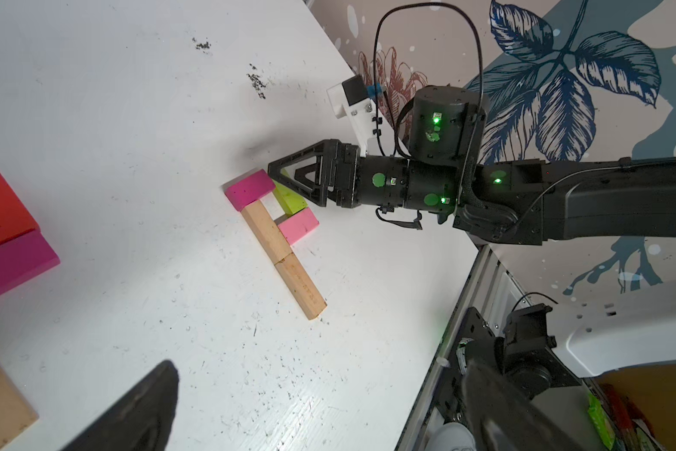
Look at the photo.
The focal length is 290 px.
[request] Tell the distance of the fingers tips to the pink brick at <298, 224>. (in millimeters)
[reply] Approx. 292 millimeters.
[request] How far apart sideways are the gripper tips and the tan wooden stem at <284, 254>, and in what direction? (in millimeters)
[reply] 42 millimeters left.
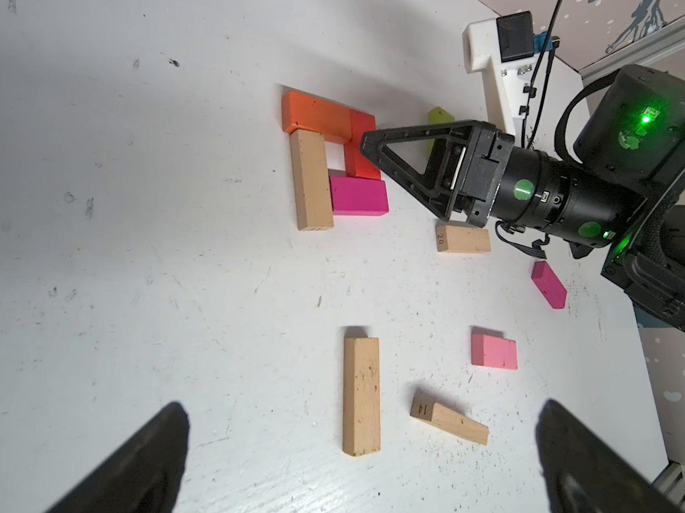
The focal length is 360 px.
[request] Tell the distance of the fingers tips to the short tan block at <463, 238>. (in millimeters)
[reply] Approx. 308 millimeters.
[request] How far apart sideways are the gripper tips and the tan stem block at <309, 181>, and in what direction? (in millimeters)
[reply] 39 millimeters left.
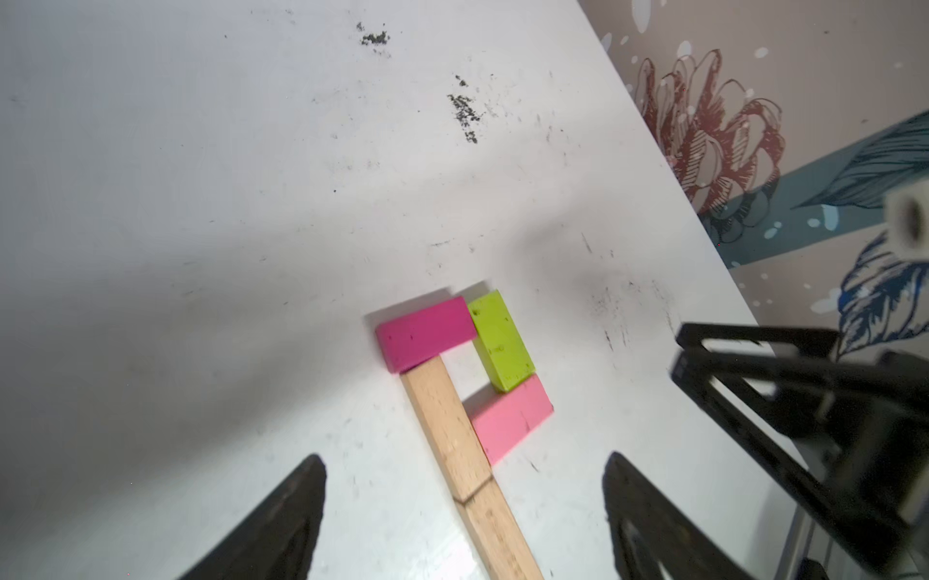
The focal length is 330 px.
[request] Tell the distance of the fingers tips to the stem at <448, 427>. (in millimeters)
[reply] Approx. 103 millimeters.
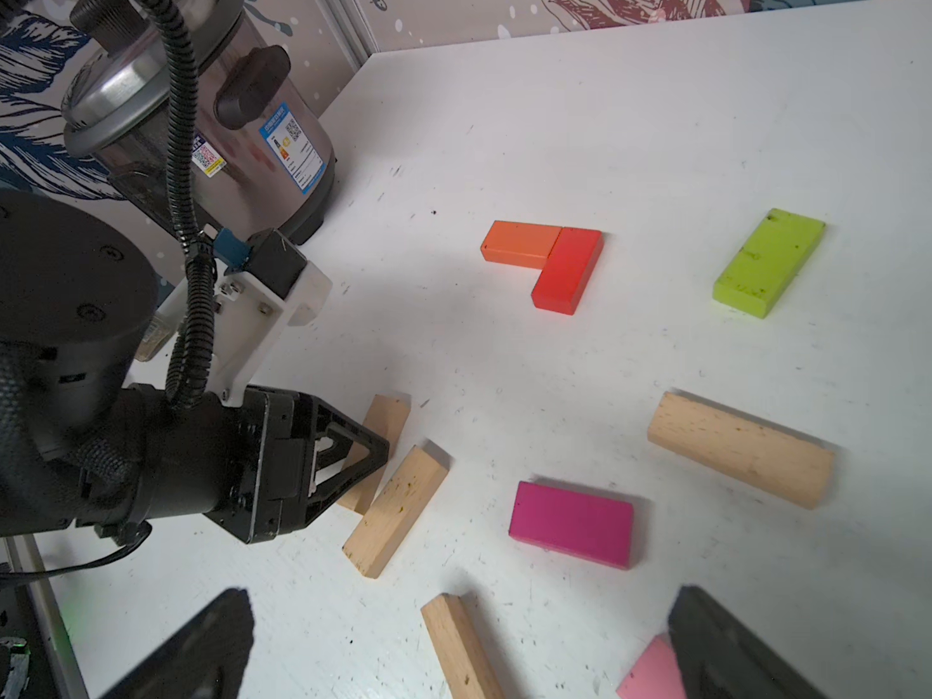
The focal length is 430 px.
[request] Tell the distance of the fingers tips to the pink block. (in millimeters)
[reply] Approx. 138 millimeters.
